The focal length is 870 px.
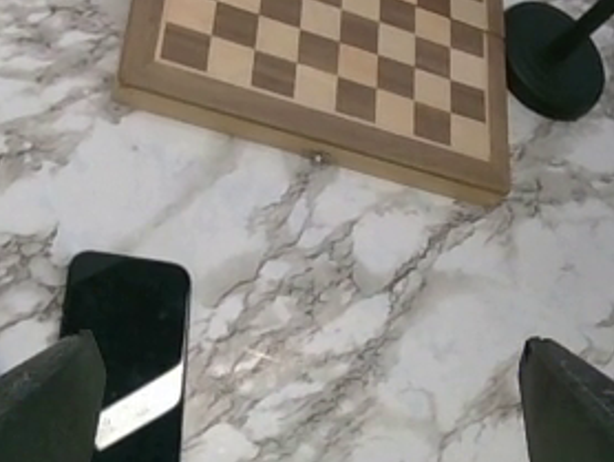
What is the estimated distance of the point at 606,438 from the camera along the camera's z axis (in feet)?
0.322

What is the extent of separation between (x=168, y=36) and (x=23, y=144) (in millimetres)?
117

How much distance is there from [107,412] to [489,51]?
406 millimetres

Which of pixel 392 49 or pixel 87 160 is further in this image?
pixel 392 49

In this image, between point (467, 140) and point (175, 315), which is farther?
point (467, 140)

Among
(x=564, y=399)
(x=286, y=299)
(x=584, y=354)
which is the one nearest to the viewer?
(x=564, y=399)

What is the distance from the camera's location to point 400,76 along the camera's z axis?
0.634 meters

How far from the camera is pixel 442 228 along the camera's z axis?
0.625 m

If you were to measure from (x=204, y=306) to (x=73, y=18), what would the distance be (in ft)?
0.688

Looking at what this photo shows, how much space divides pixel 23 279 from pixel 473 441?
0.300 metres

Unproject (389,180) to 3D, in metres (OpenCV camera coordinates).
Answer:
(0.060, -0.036, 0.622)

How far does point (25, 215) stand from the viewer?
20.02 inches

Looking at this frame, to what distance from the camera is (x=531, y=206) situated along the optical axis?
66.8 cm

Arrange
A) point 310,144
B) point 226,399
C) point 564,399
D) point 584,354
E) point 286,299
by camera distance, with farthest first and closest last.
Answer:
point 584,354 > point 310,144 > point 286,299 > point 226,399 > point 564,399

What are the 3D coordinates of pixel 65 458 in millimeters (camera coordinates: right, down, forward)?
(-36, 34, 131)

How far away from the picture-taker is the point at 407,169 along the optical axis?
61.1cm

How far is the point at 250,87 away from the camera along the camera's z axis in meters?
0.577

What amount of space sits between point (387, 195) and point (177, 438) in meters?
0.234

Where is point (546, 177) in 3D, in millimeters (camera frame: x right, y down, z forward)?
(192, -42, 687)

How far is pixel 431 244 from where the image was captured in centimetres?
61.6

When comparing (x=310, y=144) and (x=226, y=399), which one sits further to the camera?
(x=310, y=144)

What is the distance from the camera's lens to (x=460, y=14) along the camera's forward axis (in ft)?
2.252

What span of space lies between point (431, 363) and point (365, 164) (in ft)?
0.476
